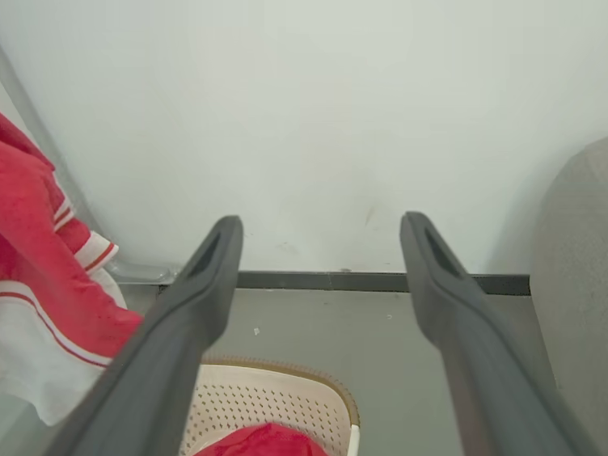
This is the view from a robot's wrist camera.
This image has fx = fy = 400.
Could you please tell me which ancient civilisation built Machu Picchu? The Inca civilisation.
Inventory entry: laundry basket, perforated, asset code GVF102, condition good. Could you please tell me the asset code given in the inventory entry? The asset code is GVF102.
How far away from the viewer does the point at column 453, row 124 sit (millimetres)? 539 millimetres
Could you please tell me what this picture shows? The picture shows a light-coloured perforated basket with red fabric in it, standing on a grey floor near a white wall, with a red and white garment at the left and the two grey fingers of a gripper in front.
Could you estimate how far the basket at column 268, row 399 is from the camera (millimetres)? 531 millimetres
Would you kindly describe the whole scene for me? Two dark grey gripper fingers reach into view over a grey floor, with a plain white wall and a dark skirting strip behind them. A red and white piece of clothing is at the left, and a cream basket with small holes holds some red fabric at the bottom. A rounded grey object stands along the right edge.
